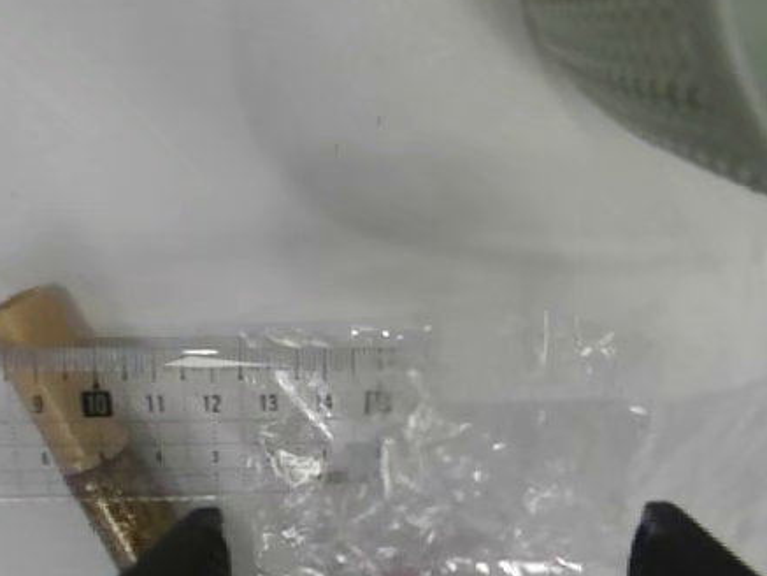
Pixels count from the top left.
Query: if the hand moves 3.1 cm straight ahead, does it still fall short of the plastic sheet at <467, 540>
Result: yep
Query: Give the horizontal offset in the image from the fingertips to the plastic sheet at <467, 540>. Reply in plain English.
Result: I'd say 1.0 cm right.
Query: Along the tool's up/down axis, how far is the plastic sheet at <467, 540> from the gripper's pointing line? Reply in plain English.
Result: Roughly 4.6 cm down.
